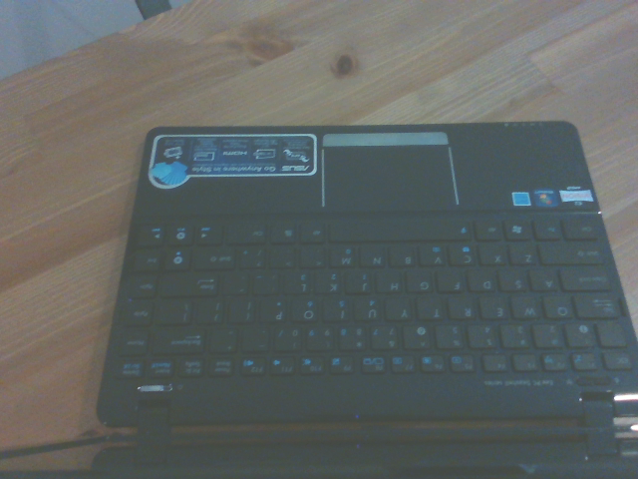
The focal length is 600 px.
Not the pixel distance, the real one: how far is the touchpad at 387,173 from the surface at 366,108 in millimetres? 67 millimeters
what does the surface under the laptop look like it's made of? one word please wood
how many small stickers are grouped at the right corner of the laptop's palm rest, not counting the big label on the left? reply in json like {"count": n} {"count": 3}
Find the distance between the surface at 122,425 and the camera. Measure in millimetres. 329 millimeters
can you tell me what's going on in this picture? an open black asus laptop sits on a light brown table, seen upside down so its keyboard letters are flipped. the palm rest is at the top of the view and the hinges are near the bottom. the picture is a bit hazy and soft.
